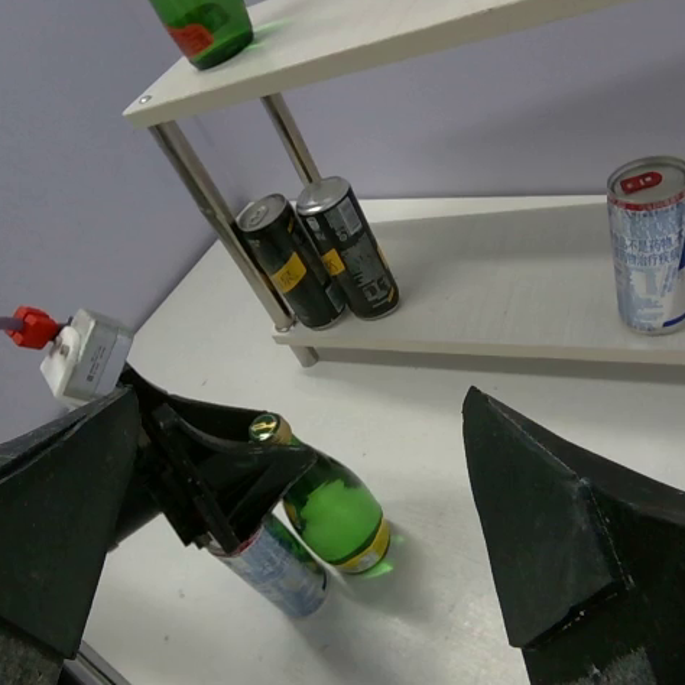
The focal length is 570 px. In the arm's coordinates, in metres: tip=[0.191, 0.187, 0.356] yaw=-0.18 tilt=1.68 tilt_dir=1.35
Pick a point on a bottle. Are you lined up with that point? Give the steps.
Bottle: pixel (343, 515)
Spot straight below the gripper: below the picture
Offset right in the picture ≈ -0.100 m
Offset up in the picture ≈ 0.123 m
Picture right, in the arm's axes = (cos(yaw), sin(yaw)) = (cos(-0.18), sin(-0.18)) = (0.984, -0.179)
Picture up, in the arm's axes = (-sin(yaw), cos(yaw)) = (0.179, 0.984)
Move = offset right × picture right + offset up × picture up = -0.100 × (0.984, -0.179) + 0.123 × (0.179, 0.984) = (-0.076, 0.139) m
Target = tip + move = (0.191, 0.187) + (-0.076, 0.139) = (0.115, 0.326) m
Length of the move = √((-0.076)² + 0.139²) = 0.158 m
Lined up (within 0.02 m)? 0.158 ≥ 0.02, so no
